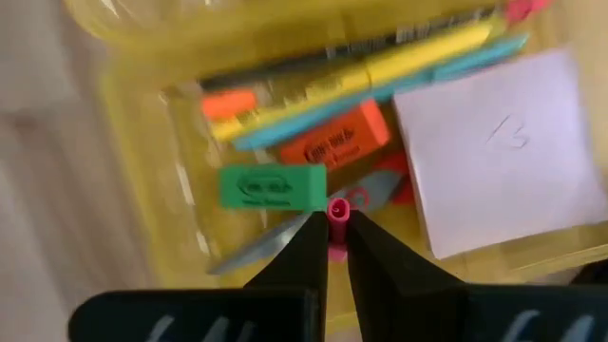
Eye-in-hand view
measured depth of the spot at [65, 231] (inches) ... 5.9
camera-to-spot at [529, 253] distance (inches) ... 6.3
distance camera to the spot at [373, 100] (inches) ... 5.4
